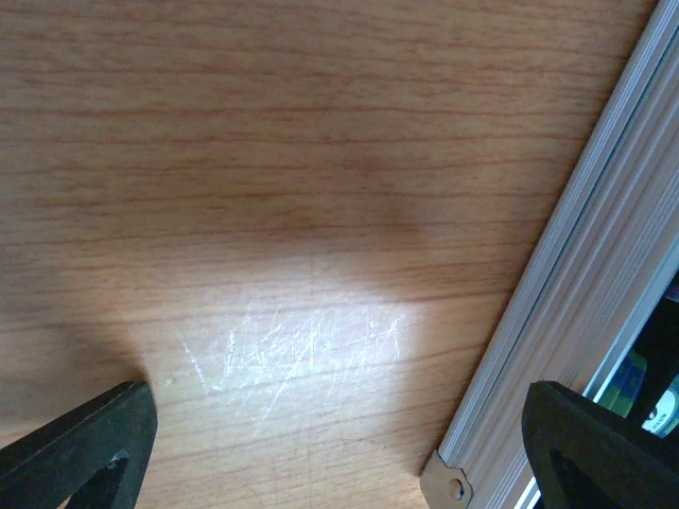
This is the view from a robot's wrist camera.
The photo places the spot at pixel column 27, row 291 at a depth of 8 centimetres.
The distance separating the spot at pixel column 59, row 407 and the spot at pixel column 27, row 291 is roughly 3 centimetres.
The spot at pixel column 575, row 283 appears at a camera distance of 10 centimetres.
